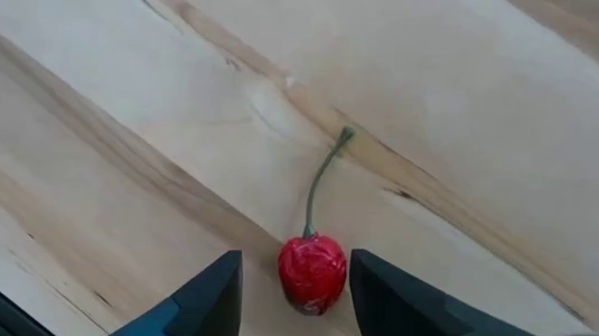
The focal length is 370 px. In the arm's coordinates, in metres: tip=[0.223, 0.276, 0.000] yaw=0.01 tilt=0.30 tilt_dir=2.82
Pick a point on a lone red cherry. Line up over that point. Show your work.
Lone red cherry: at (312, 274)
Where the gripper would land: (299, 266)
Gap right in the picture ≈ 0.005 m
Gap up in the picture ≈ -0.001 m
Picture right, in the arm's axes = (cos(yaw), sin(yaw)) = (cos(0.01), sin(0.01)) = (1.000, 0.010)
Picture up, in the arm's axes = (-sin(yaw), cos(yaw)) = (-0.010, 1.000)
Move = gap right × picture right + gap up × picture up = 0.005 × (1.000, 0.010) + (-0.001) × (-0.010, 1.000) = (0.005, -0.001) m
New position = tip + move = (0.223, 0.276) + (0.005, -0.001) = (0.228, 0.275) m
Distance to move = √(0.005² + (-0.001)²) = 0.005 m
Already lined up (within 0.02 m)? 0.005 < 0.02, so yes
